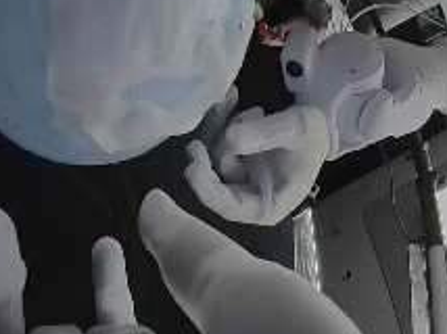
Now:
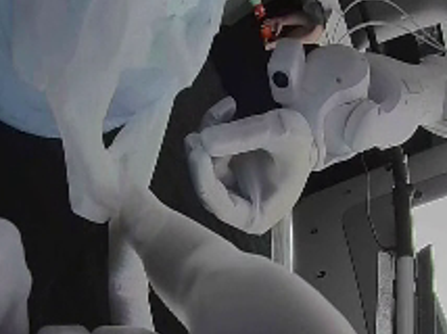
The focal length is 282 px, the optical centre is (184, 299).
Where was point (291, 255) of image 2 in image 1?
[315, 262]
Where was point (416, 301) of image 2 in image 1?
out of view
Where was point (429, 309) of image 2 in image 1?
out of view
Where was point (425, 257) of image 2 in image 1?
out of view
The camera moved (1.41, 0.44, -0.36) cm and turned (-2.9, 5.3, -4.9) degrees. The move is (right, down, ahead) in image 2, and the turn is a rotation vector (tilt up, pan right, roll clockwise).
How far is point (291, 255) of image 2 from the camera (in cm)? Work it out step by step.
Same point in image 1: (315, 262)
Lens distortion: too large to triangulate
Depth ≈ 234.9 cm
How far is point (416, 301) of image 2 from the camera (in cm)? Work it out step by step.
Same point in image 1: out of view, so can't triangulate
Depth ≈ 48.8 cm
